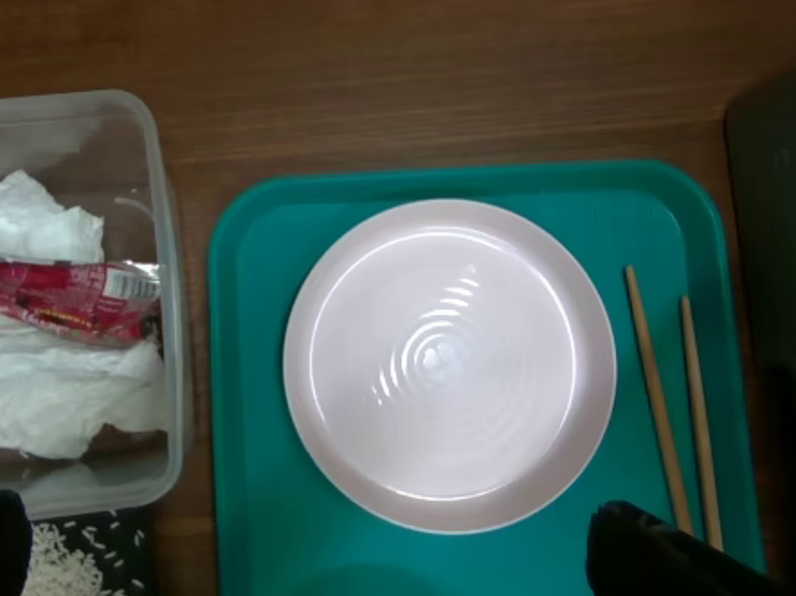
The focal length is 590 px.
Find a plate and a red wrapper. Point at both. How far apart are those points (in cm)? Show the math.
Plate: at (451, 362), depth ≈ 34.7 cm
Red wrapper: at (87, 303), depth ≈ 31.9 cm
Gap across the image ≈ 20.8 cm
Depth gap = 34.7 − 31.9 = 2.8 cm
Distance = √(gap across the image² + depth gap²) = √(20.8² + 2.8²) = 21.0 cm
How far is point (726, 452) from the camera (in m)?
0.34
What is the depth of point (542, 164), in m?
0.35
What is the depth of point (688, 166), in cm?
36.9
